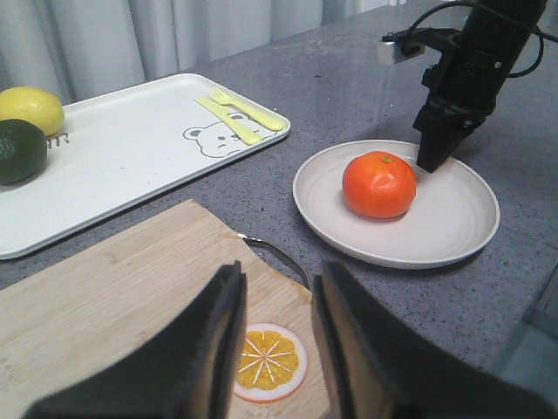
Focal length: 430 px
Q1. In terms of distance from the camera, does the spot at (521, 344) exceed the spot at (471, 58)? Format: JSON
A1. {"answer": false}

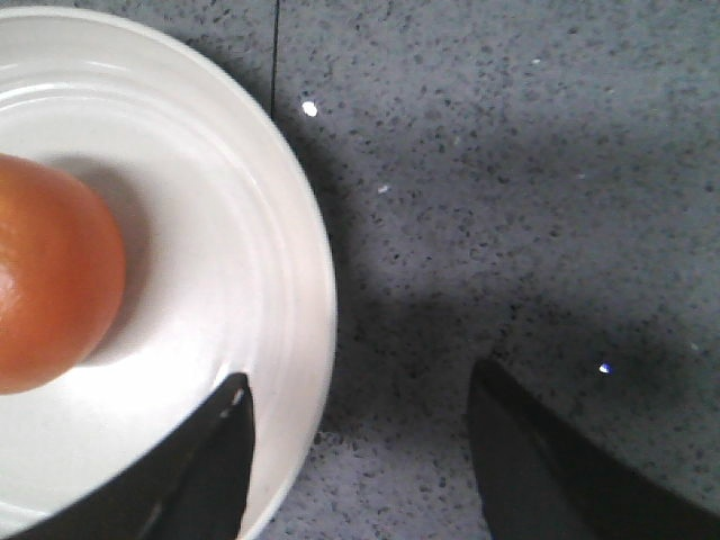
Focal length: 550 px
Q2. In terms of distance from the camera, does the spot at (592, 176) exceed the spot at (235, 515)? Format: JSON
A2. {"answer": true}

